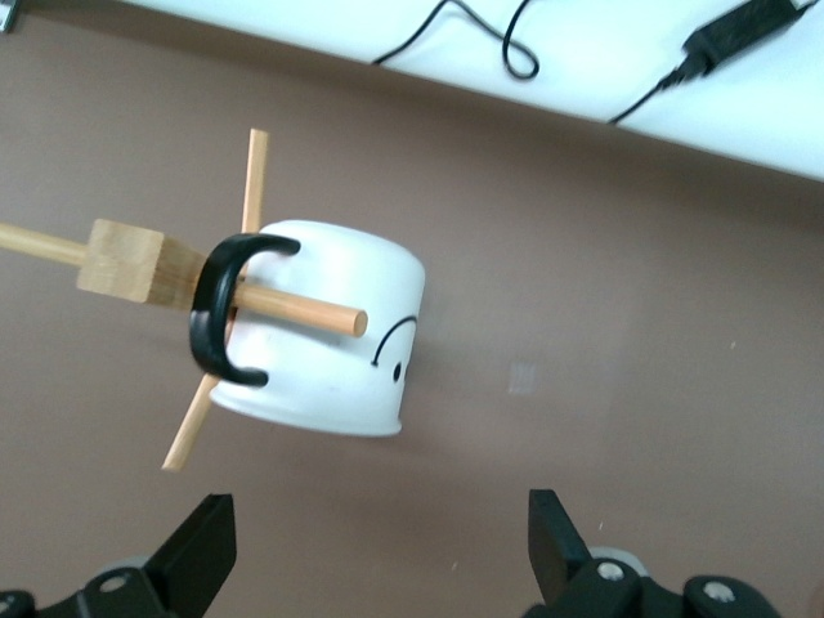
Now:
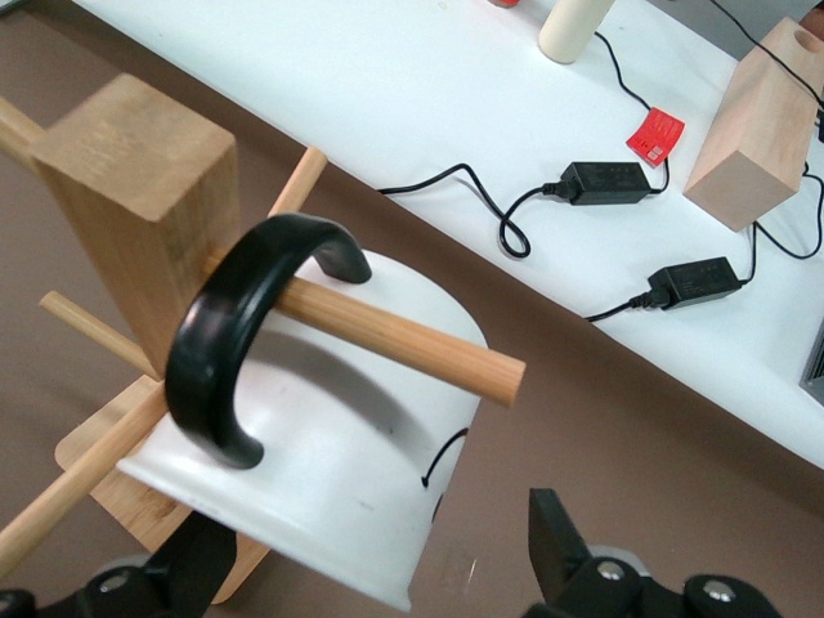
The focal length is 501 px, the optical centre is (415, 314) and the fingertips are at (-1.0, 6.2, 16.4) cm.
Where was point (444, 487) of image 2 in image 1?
[400, 358]
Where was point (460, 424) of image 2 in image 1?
[400, 315]
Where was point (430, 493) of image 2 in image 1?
[382, 368]
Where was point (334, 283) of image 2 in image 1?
[279, 259]
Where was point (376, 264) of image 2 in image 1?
[306, 235]
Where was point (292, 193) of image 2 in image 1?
[252, 179]
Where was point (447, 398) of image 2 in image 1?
[383, 302]
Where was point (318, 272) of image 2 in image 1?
[269, 254]
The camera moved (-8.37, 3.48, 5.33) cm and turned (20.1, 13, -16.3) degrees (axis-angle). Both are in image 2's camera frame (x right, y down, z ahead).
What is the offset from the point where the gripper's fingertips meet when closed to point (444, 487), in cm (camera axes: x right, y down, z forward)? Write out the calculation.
Match in image 1: (400, 358)
Lens distortion: small
With the camera's turn undone = (400, 358) rotated by (-20.1, -13, 16.3) degrees = (235, 528)
Disparity in x = 235 - 444 = -209 px
Pixels from centre = 235 - 415 = -180 px
Depth = (focal length * move right - pixels from centre * move ahead) / disparity = (501 * (-8.37) - (-180) * 5.33) / (-209) = (-4193.37 - (-959.4)) / (-209) = -3233.97 / (-209) = 15.5 cm
Right of the camera = (x - centre x) * depth / focal length = (444 - 415) * 15.5 / 501 = 0.9 cm
Down from the camera = (y - centre y) * depth / focal length = (487 - 314) * 15.5 / 501 = 5.4 cm
Offset = (right, down, depth) - fingertips = (0.9, 5.4, 15.5) - (-1.0, 6.2, 16.4) = (1.9, -0.8, -0.9) cm
Would the fingertips close on that exact spot? yes
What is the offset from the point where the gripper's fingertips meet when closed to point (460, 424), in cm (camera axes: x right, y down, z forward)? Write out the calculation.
Match in image 1: (400, 315)
Lens distortion: small
With the camera's turn undone = (400, 315) rotated by (-20.1, -13, 16.3) degrees = (253, 478)
Disparity in x = 253 - 460 = -207 px
Pixels from centre = 253 - 415 = -162 px
Depth = (focal length * move right - pixels from centre * move ahead) / disparity = (501 * (-8.37) - (-162) * 5.33) / (-207) = (-4193.37 - (-863.46)) / (-207) = -3329.91 / (-207) = 16.1 cm
Right of the camera = (x - centre x) * depth / focal length = (460 - 415) * 16.1 / 501 = 1.4 cm
Down from the camera = (y - centre y) * depth / focal length = (424 - 314) * 16.1 / 501 = 3.5 cm
Offset = (right, down, depth) - fingertips = (1.4, 3.5, 16.1) - (-1.0, 6.2, 16.4) = (2.4, -2.7, -0.3) cm
Would the fingertips close on that exact spot? no
